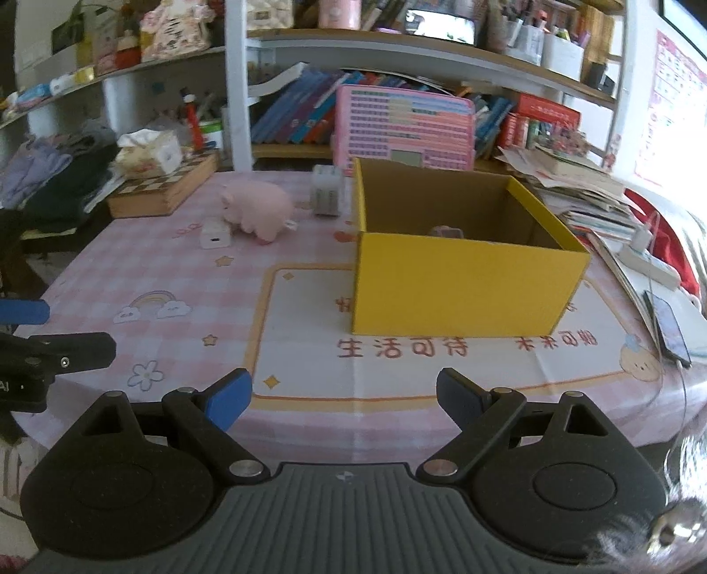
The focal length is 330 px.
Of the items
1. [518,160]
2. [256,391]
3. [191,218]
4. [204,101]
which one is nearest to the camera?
[256,391]

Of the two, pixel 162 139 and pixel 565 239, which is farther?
pixel 162 139

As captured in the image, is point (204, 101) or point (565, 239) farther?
point (204, 101)

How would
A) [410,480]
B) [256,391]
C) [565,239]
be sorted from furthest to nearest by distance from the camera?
[565,239], [256,391], [410,480]

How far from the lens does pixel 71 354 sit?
0.11 meters

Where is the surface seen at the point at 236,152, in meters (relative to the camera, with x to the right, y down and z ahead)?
(-0.242, -0.325, 0.686)

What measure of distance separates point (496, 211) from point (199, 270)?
43.7cm

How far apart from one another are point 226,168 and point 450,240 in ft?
2.28

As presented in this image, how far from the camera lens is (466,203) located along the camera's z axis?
453 millimetres

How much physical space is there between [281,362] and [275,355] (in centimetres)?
1.2

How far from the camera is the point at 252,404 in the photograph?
266mm

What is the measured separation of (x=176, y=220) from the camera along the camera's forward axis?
0.52 meters

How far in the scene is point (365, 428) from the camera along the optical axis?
0.838 feet

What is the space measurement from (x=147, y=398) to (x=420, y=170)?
0.43 m

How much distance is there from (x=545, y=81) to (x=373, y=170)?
0.67 m

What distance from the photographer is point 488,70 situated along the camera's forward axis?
0.70 metres

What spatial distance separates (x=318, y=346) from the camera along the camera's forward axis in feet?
1.05

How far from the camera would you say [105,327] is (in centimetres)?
31.9

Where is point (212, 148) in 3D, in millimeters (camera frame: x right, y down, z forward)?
(-319, -360, 718)

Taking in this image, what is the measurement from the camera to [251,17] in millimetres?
494

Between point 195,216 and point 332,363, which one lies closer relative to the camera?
point 332,363

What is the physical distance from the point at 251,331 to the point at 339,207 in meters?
0.26

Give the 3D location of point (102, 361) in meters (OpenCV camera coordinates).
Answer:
(-0.124, 0.035, 0.136)
